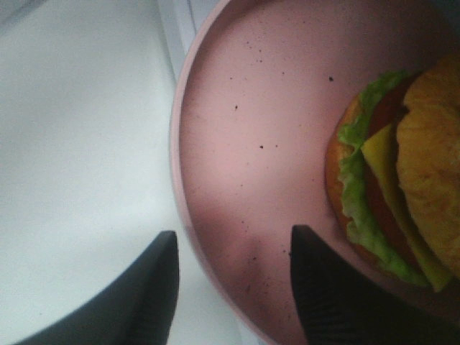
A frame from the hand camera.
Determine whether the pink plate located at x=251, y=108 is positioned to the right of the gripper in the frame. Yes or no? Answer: yes
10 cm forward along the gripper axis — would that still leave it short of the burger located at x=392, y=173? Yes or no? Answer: no
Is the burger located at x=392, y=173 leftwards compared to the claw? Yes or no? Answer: no
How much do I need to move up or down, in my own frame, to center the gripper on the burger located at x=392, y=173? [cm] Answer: 0.5 cm up
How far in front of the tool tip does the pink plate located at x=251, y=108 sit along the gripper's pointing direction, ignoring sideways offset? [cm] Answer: 8.0 cm
